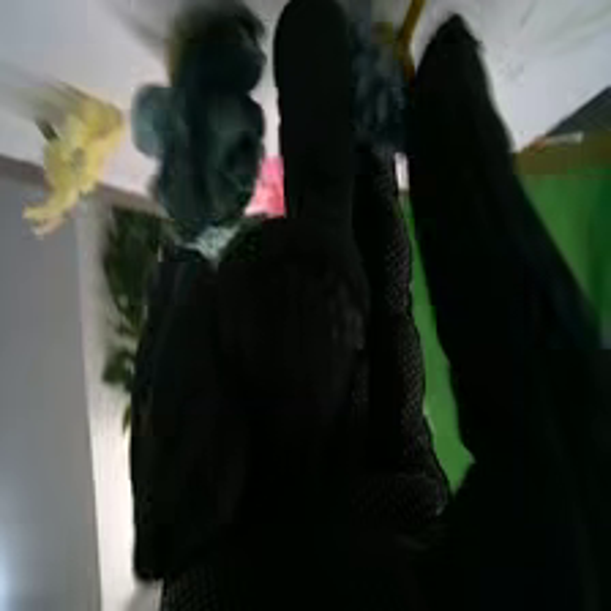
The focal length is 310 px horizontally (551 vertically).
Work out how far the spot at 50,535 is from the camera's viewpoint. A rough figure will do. About 2.6 m.
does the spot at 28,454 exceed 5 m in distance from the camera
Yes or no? No.
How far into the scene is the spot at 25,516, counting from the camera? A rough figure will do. About 2.6 m.
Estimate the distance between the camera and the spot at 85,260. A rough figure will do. About 2.6 m.
